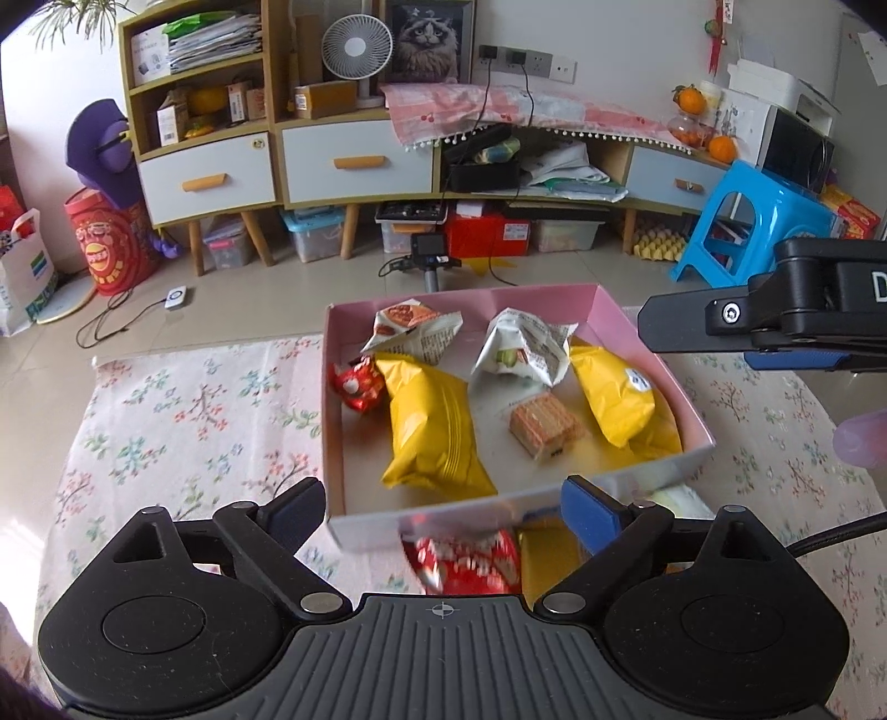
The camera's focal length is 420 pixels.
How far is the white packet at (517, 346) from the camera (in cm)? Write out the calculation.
Actual size ~ 6.6 cm
Endpoints: (486, 339), (568, 357)
Size in pixels = sqrt((568 - 486)**2 + (357 - 339)**2) = 84 px
Distance = focal length * actual size / size in pixels = 420 * 6.6 / 84 = 33.0 cm
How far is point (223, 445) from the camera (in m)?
0.280
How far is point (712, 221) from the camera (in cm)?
95.9
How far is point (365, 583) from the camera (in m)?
0.218
